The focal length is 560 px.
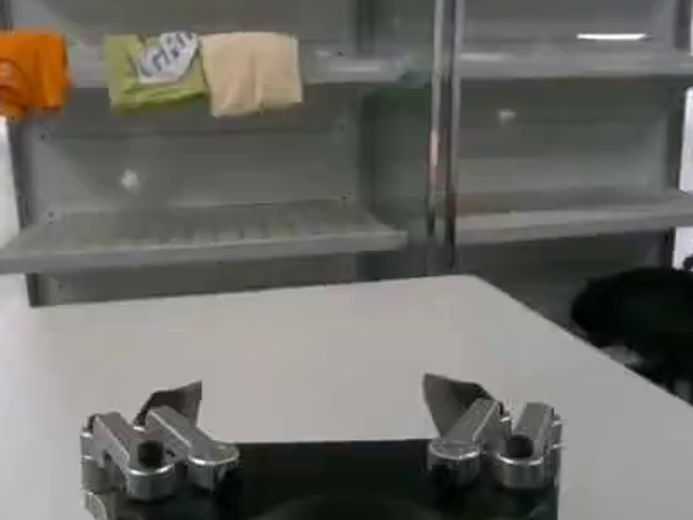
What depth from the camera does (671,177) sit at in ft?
5.929

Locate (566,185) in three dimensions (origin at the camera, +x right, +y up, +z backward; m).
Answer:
(0.660, 0.224, -1.750)

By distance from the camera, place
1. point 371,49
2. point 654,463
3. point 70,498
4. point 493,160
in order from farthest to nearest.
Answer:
point 493,160 > point 371,49 > point 654,463 > point 70,498

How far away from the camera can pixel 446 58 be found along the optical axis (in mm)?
1084

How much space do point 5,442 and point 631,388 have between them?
45.6 centimetres

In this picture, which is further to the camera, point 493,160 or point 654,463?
point 493,160

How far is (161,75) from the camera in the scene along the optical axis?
1.076 metres

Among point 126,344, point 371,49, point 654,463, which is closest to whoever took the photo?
point 654,463

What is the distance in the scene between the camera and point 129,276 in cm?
149.3

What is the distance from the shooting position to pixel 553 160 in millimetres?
1719

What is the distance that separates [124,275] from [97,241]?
325mm

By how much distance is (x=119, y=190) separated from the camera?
1.461 meters

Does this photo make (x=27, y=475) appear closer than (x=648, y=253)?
Yes

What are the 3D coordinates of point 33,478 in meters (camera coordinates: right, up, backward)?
(-0.192, -0.134, -0.324)

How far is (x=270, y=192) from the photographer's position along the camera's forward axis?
1.556m

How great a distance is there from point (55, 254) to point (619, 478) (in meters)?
1.089

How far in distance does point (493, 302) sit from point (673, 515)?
1.139ft

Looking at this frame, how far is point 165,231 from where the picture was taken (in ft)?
4.139

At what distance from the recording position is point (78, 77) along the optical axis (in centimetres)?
106.4

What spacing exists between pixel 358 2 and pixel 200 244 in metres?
0.804

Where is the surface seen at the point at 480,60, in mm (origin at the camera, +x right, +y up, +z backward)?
(274, 413, -1196)

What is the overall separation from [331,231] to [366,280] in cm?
38.2

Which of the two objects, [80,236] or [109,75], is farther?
[80,236]
